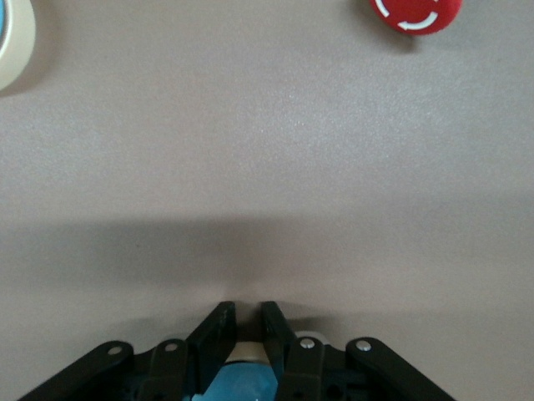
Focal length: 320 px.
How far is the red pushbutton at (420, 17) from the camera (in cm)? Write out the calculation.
Physical span ≈ 3.0 cm
Edge pixels: (380, 17), (455, 17)
Apparent span = 455 − 380 = 75 px
Depth = focal length × physical span / apparent span = 320 × 3.0 / 75 = 12.8 cm
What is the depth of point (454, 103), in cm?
14.5
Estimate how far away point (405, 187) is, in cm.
14.8
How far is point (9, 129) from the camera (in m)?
0.151
